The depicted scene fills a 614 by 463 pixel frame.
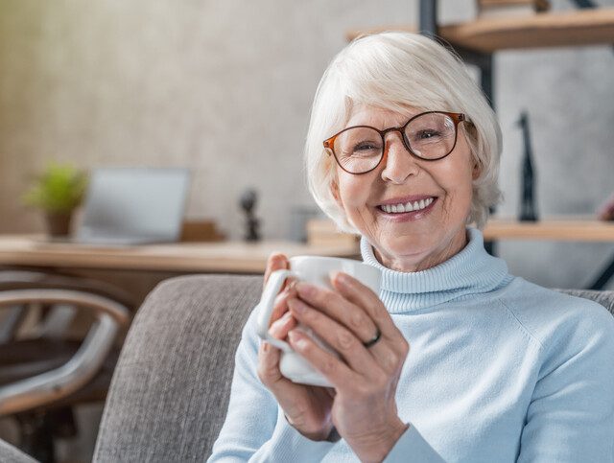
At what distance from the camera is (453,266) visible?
3.57ft

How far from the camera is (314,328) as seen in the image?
2.52 ft

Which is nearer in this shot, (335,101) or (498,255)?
(335,101)

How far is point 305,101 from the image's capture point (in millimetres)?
2934

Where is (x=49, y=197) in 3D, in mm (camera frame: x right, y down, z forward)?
(-872, -114, 2969)

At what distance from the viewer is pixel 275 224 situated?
299 centimetres

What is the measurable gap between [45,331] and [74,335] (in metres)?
0.85

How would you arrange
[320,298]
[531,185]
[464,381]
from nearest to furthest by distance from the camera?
[320,298], [464,381], [531,185]

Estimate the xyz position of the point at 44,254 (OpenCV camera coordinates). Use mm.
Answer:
(-780, 68, 2607)

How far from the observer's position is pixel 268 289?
0.79 m

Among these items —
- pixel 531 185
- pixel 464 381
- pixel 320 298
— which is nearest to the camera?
pixel 320 298

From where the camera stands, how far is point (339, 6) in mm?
2842

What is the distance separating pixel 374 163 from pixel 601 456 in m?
0.42

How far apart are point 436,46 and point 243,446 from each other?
560mm

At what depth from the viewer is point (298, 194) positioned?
2.94m

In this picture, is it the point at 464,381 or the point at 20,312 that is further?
the point at 20,312

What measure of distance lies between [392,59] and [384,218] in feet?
0.64

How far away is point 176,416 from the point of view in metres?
1.31

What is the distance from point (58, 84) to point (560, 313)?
2792 millimetres

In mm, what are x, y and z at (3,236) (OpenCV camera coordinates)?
(-1154, 18, 3332)

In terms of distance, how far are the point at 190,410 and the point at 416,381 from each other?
1.38 feet

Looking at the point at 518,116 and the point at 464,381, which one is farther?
the point at 518,116

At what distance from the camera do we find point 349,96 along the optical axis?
1092 mm
